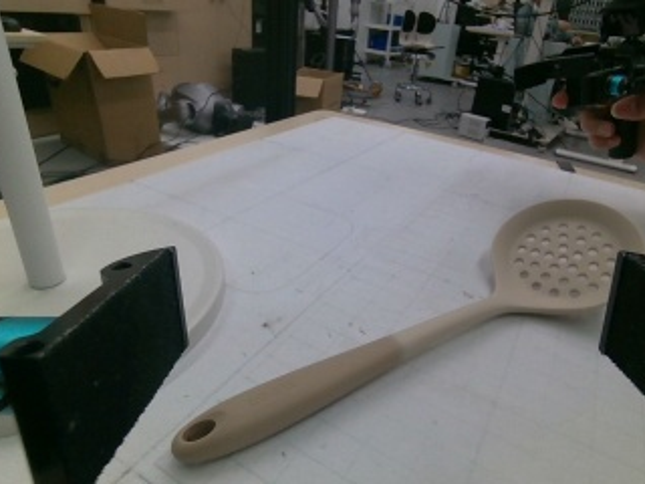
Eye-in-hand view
Q1. What is the distance between the spoon at (396, 349) and point (438, 99), measured point to point?
A1. 4.065 metres

Q2. Depth ordering question: point (442, 220) in front of the spoon at (396, 349) relative to the camera?
A2. no

Q3. Say the depth of point (321, 390).
A3. 0.216 metres

Q4. What distance is point (132, 41) from the camera at?
A4. 2.195 metres

Q5. Judging from the image, how far is point (321, 390) from point (523, 216)?
A5. 0.222 metres

